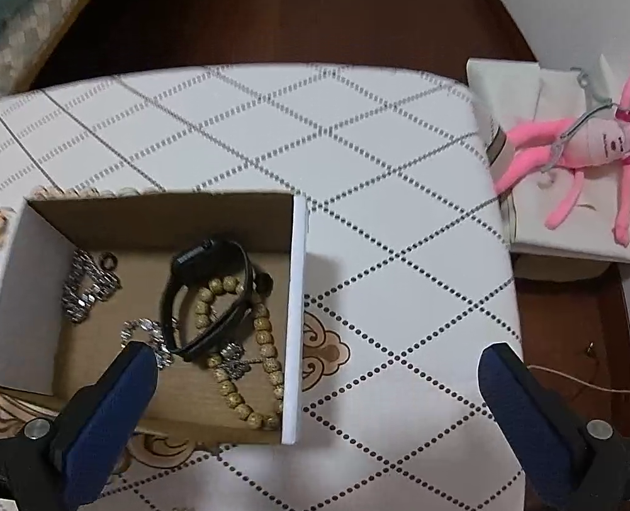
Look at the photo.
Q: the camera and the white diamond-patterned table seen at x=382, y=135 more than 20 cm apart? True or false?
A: true
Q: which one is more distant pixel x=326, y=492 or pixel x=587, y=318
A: Pixel x=587, y=318 is the farther one.
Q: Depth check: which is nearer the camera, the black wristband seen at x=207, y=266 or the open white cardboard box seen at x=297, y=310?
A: Going with the open white cardboard box.
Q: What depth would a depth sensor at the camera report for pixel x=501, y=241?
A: It's 25.5 cm away.
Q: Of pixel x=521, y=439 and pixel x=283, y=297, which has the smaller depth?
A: Pixel x=521, y=439, by the look of it.
